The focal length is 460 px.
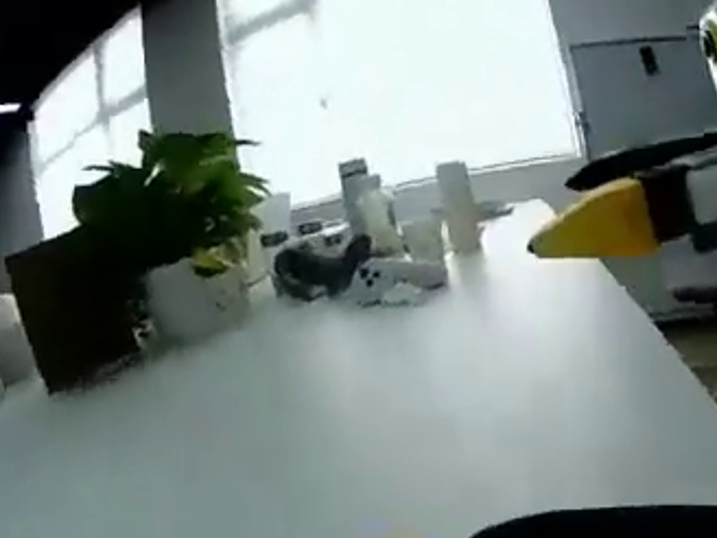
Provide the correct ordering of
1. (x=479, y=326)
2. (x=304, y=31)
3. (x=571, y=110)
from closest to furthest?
(x=479, y=326) → (x=571, y=110) → (x=304, y=31)

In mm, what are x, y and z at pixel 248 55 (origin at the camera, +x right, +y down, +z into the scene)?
(-700, -1237, 2438)

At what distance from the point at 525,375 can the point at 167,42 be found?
308.6 cm

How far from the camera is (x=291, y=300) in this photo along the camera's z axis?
829mm

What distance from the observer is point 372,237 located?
79.8cm

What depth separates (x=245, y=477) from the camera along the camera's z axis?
27.1cm

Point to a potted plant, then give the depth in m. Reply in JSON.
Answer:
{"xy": [175, 202], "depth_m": 0.709}

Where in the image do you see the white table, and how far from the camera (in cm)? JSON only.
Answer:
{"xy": [394, 434], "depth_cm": 27.7}

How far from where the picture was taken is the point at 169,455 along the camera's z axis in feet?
1.090

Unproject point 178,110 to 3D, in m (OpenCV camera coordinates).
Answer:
(-1.169, -1.000, 2.619)

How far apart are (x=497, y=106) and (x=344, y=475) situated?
210.2 centimetres

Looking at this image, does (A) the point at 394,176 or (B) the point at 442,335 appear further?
(A) the point at 394,176

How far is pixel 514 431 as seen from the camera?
239 millimetres

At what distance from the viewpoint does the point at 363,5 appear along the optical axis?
2.134 m

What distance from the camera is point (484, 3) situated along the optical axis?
1914 mm

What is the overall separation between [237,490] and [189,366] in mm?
360

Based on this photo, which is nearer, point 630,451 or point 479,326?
point 630,451

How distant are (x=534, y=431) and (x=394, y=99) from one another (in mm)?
2191

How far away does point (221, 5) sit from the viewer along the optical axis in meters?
2.398
